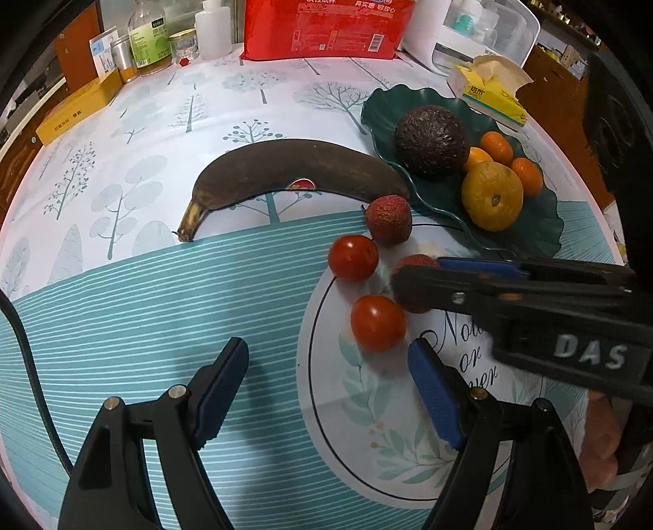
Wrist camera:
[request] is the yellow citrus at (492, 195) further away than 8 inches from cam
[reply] No
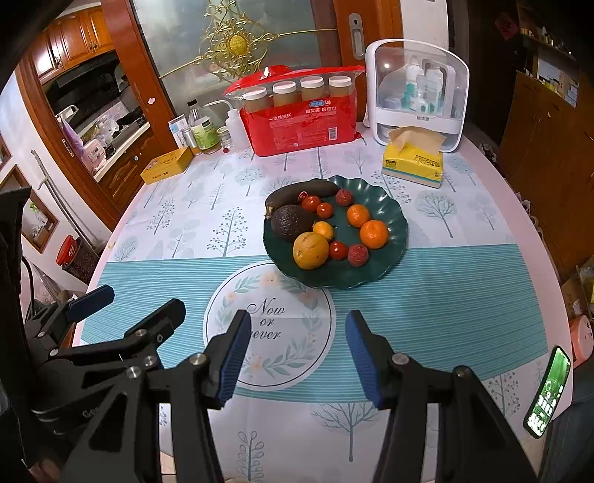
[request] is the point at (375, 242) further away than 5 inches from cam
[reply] Yes
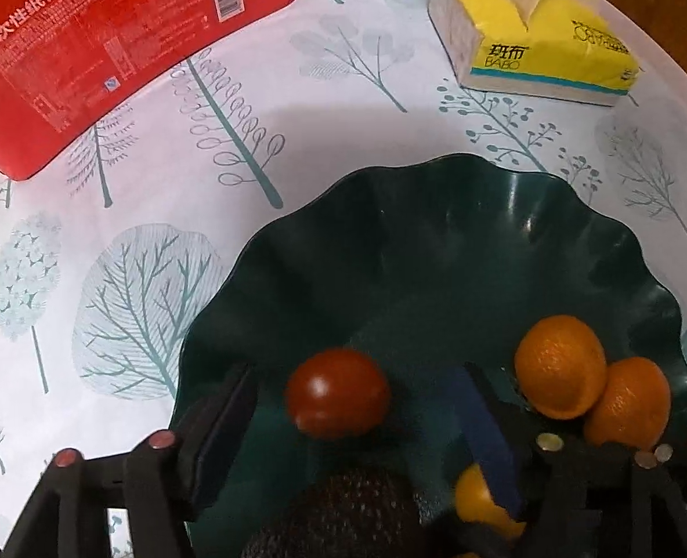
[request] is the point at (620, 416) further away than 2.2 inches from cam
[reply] Yes
